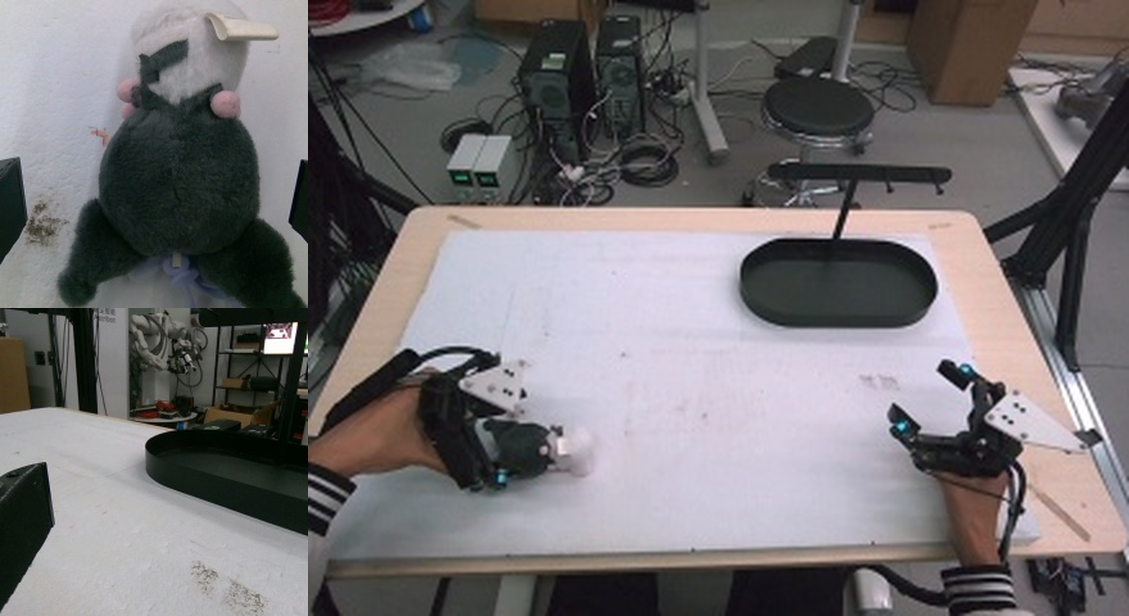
> Any idea how far the plush toy near (179, 186) is from the white tag near (241, 26)? In mm, please. A rough figure will do. Digits only.
56
> how about the plush toy near (179, 186), is it farther than 140 millimetres from the camera
no
> Is the white tag near (241, 26) less than 50 millimetres from the camera?
no
